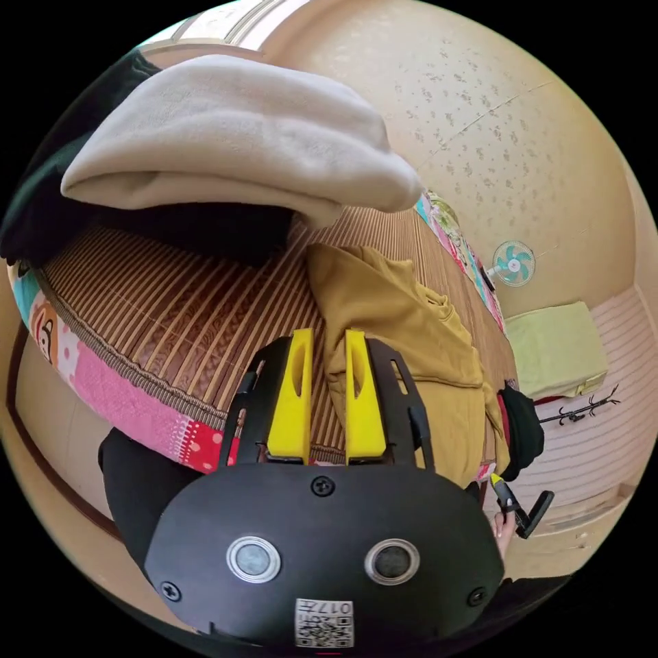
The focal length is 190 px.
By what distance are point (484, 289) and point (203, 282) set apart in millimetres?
1653

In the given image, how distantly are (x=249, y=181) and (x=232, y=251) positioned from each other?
0.260 ft

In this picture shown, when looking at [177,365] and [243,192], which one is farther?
[177,365]

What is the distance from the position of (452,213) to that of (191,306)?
1614 millimetres

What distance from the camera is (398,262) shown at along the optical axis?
35.9 cm

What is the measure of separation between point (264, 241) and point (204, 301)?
8.1cm

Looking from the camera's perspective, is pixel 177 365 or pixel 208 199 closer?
pixel 208 199

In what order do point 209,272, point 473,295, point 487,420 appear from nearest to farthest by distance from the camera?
point 209,272
point 487,420
point 473,295

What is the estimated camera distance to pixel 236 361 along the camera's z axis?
0.528 ft

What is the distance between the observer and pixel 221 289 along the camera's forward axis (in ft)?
0.58

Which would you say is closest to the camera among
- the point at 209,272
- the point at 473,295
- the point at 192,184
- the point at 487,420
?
the point at 192,184

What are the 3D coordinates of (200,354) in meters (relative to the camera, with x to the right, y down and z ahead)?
(-0.114, 0.017, 0.146)

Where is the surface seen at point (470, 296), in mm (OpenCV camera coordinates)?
(670, -187, 778)

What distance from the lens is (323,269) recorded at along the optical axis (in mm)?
231

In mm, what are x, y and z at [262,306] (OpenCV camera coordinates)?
(-72, -30, 194)

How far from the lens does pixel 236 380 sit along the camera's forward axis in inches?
6.07

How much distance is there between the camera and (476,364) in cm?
48.3

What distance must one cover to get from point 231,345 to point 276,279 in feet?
0.31

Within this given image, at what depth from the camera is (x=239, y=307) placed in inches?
7.10

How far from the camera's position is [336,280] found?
0.771ft

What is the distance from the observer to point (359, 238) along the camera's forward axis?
0.35 m

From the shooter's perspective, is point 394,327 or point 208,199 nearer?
point 208,199

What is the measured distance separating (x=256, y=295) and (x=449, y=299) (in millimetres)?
597
